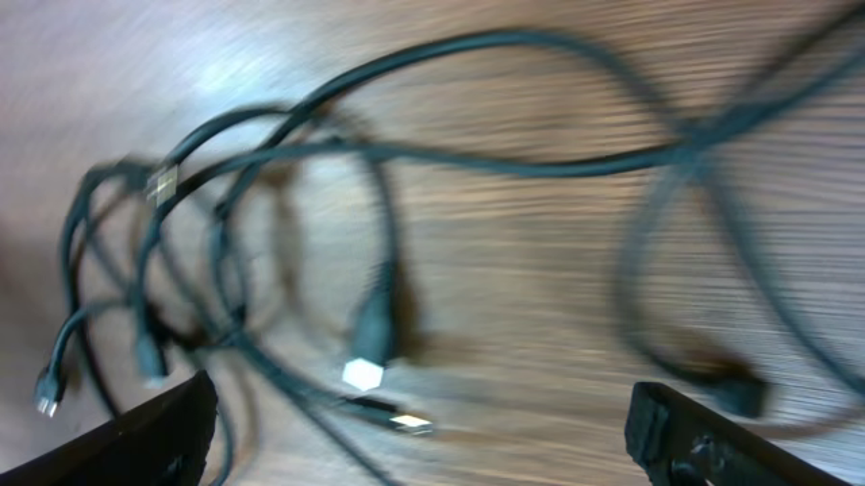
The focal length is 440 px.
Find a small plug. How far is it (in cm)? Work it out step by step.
Pixel: (380, 412)
Edge pixels: (348, 401), (432, 430)
Apparent size = sqrt((432 - 348)^2 + (430 - 401)^2) = 89 px
Real size: about 4.4 cm
Distance = focal length * real size / apparent size = 440 * 4.4 / 89 = 21.8 cm
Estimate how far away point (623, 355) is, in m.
0.171
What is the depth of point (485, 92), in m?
0.163
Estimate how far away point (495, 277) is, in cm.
17.9
